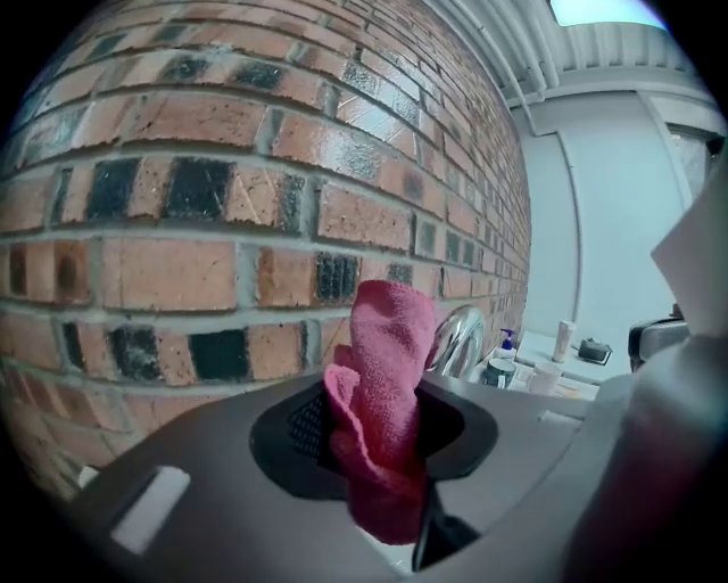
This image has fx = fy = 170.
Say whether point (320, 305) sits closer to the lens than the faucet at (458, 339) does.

No.

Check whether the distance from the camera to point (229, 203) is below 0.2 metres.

Yes.

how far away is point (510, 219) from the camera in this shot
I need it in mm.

It's about 496 millimetres away.

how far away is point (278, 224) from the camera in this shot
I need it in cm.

11.7 centimetres or so.

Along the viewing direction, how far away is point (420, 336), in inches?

Estimated at 3.1 inches.

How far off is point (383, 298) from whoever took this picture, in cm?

Its depth is about 9.6 centimetres.

